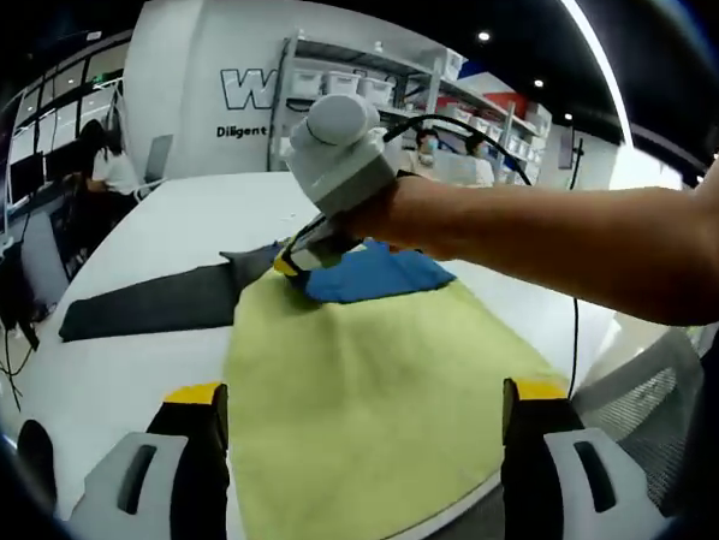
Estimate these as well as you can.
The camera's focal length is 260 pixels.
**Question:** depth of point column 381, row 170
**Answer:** ~16.2 centimetres

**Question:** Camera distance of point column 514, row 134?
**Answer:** ~341.3 centimetres

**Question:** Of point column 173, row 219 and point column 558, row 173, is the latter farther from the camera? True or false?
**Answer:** true

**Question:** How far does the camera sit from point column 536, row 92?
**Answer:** ~324.4 centimetres

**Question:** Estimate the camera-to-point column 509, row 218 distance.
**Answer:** ~13.3 centimetres

